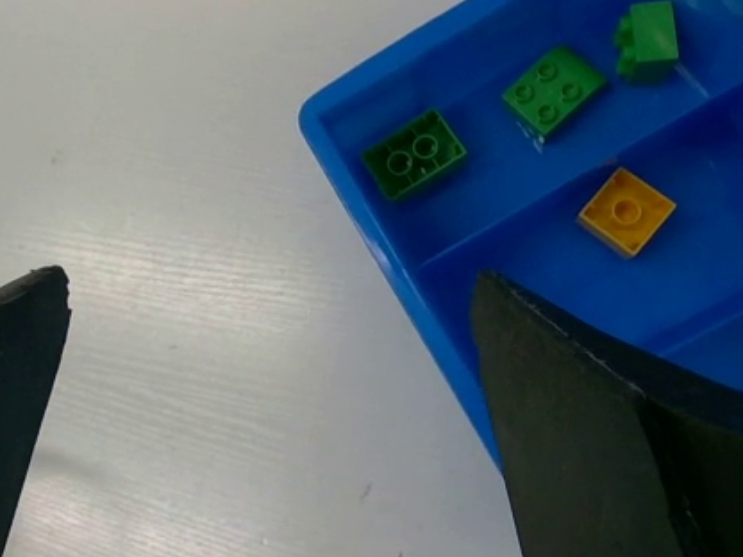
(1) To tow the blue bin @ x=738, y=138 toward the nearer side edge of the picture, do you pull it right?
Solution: yes
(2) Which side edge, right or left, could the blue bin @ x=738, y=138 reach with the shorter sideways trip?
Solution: right
